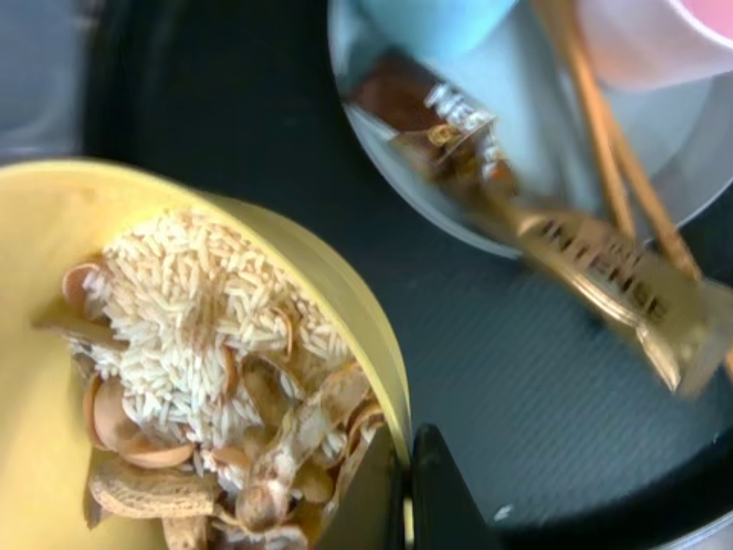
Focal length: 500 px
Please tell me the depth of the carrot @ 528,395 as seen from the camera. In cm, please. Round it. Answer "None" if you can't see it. None
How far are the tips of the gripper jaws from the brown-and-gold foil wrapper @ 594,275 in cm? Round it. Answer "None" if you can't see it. 11 centimetres.
